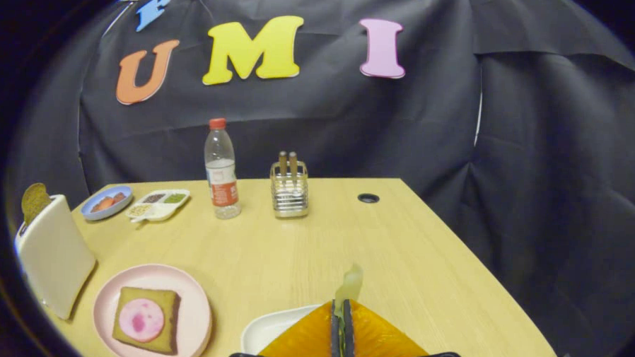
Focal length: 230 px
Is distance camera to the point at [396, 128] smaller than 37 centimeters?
no
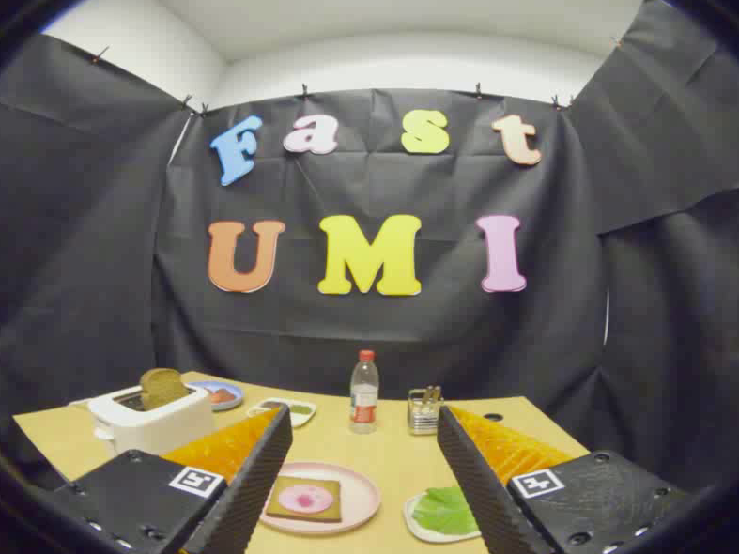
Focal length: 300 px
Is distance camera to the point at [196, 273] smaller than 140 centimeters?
yes
